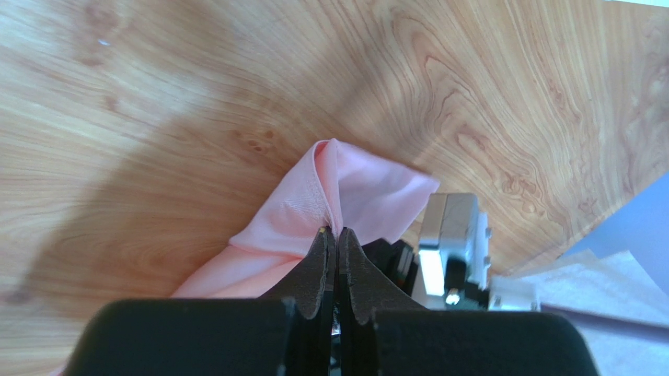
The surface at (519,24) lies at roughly 23 cm from the camera.
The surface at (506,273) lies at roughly 58 cm from the camera.
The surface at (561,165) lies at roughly 40 cm from the camera.
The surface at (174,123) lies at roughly 17 cm from the camera.
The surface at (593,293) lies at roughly 53 cm from the camera.
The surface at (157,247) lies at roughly 22 cm from the camera.
